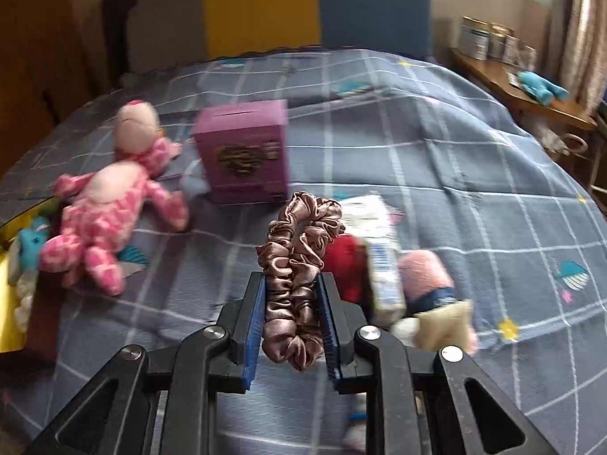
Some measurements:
- What gripper opening do I need for the purple carton? A rough figure will do.
- 97 millimetres.
- Which is nearest the camera out of the grey checked bedspread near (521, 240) and the ruffled mauve satin scrunchie?
- The ruffled mauve satin scrunchie.
